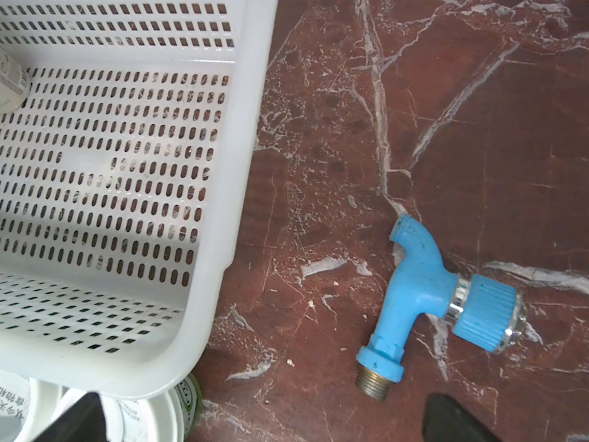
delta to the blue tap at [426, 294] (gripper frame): 9.9 centimeters to the right, 4.9 centimeters down, 10.8 centimeters forward
